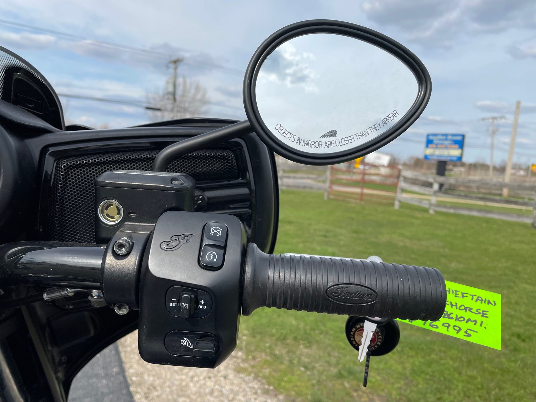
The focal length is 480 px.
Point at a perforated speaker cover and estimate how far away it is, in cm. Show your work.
Pixel: (90, 167)
Edge pixels: (48, 204), (232, 151)
Span in the image = sqrt((232 - 48)**2 + (204 - 151)**2) = 191 px
Physical span ~ 15.1 cm
Depth = focal length * physical span / span in the image = 480 * 15.1 / 191 = 37.9 cm
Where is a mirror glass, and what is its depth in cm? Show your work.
Pixel: (332, 93)
Edge pixels: (256, 96), (417, 88)
Span in the image = sqrt((417 - 256)**2 + (96 - 88)**2) = 161 px
Physical span ~ 11.1 cm
Depth = focal length * physical span / span in the image = 480 * 11.1 / 161 = 33.1 cm
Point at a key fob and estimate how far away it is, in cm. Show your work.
Pixel: (379, 336)
Edge pixels: (346, 329), (398, 340)
Span in the image = sqrt((398 - 346)**2 + (340 - 329)**2) = 53 px
Physical span ~ 4.5 cm
Depth = focal length * physical span / span in the image = 480 * 4.5 / 53 = 40.8 cm
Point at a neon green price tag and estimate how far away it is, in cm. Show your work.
Pixel: (468, 315)
Edge pixels: (397, 320), (499, 319)
Span in the image = sqrt((499 - 397)**2 + (320 - 319)**2) = 102 px
Physical span ~ 8.2 cm
Depth = focal length * physical span / span in the image = 480 * 8.2 / 102 = 38.6 cm
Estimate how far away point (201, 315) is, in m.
0.264
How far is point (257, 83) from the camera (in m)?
0.324
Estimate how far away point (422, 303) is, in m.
0.275
